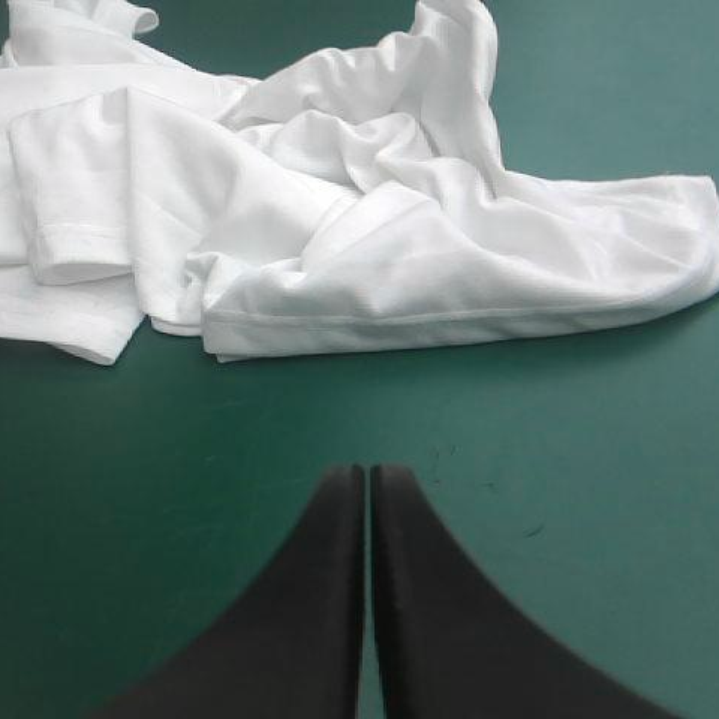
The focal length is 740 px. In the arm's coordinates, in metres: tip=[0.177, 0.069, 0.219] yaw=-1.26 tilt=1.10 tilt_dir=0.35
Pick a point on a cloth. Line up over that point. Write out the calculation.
Cloth: at (90, 186)
Going straight down, the gripper lands: below the picture
Gap right in the picture: about -0.141 m
Gap up in the picture: about 0.240 m
Picture right, in the arm's axes = (cos(yaw), sin(yaw)) = (cos(-1.26), sin(-1.26)) = (0.306, -0.952)
Picture up, in the arm's axes = (-sin(yaw), cos(yaw)) = (0.952, 0.306)
Move = gap right * picture right + gap up * picture up = -0.141 * (0.306, -0.952) + 0.240 * (0.952, 0.306) = (0.185, 0.208) m
Goal = tip + move = (0.177, 0.069) + (0.185, 0.208) = (0.362, 0.277) m
Distance to move = sqrt(0.185^2 + 0.208^2) = 0.278 m
Lined up before the move (within 0.02 m)? 0.278 >= 0.02, so no
